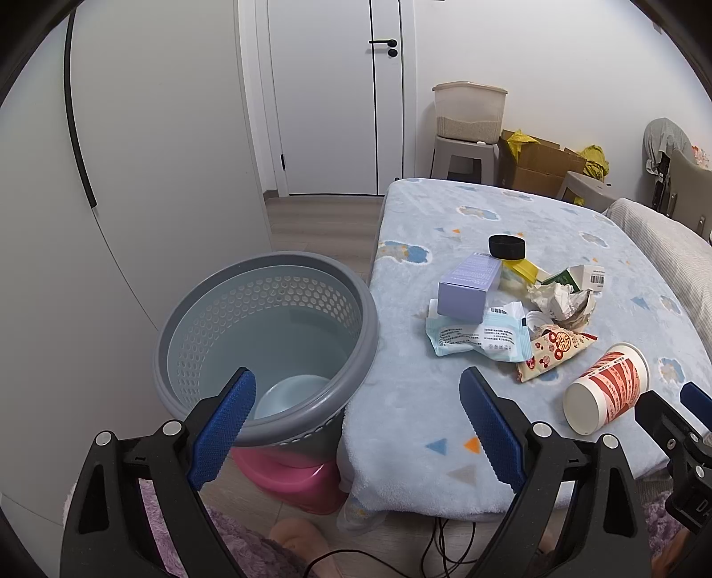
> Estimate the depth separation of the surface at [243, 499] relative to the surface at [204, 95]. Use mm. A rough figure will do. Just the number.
90
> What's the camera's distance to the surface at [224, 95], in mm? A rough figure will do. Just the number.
480
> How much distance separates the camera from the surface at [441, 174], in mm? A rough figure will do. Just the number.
1145
